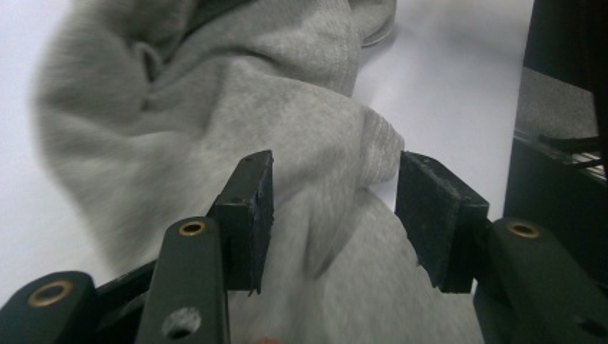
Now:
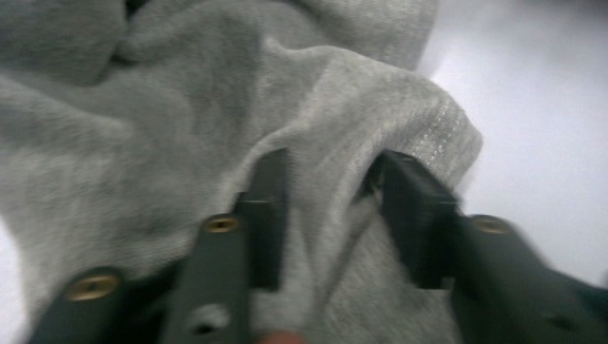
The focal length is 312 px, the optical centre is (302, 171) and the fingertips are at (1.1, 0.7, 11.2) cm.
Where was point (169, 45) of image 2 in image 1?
[183, 89]
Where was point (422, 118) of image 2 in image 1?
[368, 134]
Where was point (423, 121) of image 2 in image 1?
[369, 136]
